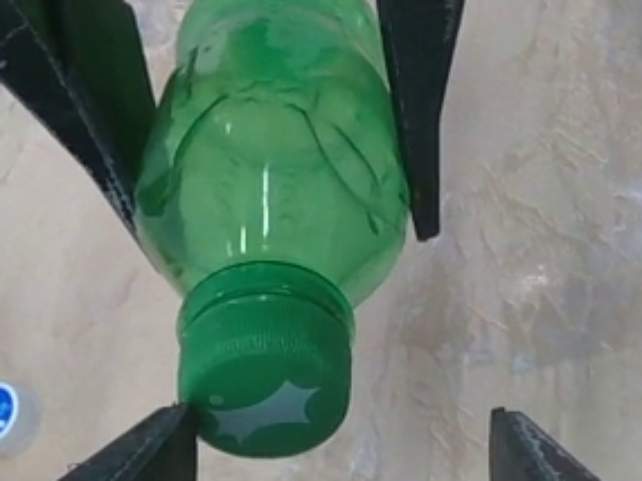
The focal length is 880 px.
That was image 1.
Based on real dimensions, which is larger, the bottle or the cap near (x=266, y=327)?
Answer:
The bottle
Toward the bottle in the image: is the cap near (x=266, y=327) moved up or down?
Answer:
Up
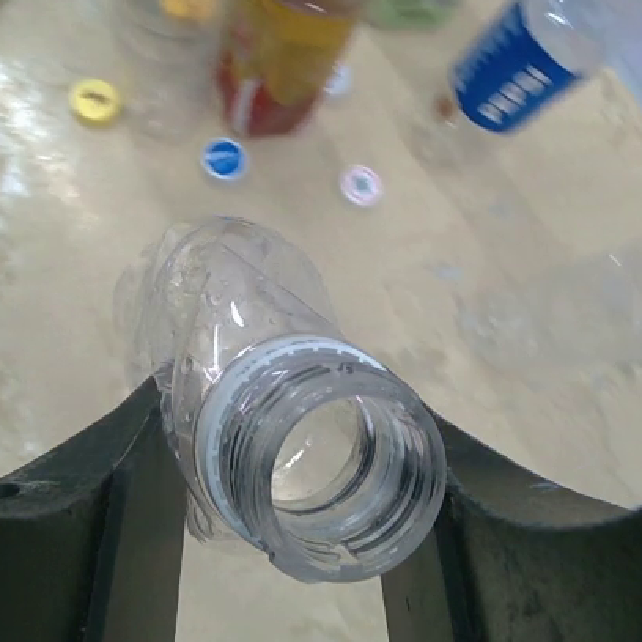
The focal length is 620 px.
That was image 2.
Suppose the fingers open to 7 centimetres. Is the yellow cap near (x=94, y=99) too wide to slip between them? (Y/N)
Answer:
N
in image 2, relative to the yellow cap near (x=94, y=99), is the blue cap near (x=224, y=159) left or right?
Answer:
Right
